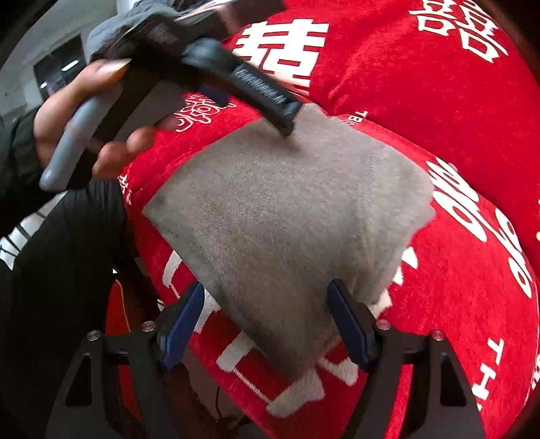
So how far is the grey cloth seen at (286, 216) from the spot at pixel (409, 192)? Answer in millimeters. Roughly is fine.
114 mm

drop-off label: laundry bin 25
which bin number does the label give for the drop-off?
The label says bin 25.

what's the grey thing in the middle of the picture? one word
Cloth

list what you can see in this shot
A grey cloth, a red cover with white markings, a hand holding a black gripper, and two dark gripper fingers at the bottom edge.

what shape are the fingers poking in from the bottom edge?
They are long and narrow, tapering to rounded tips.

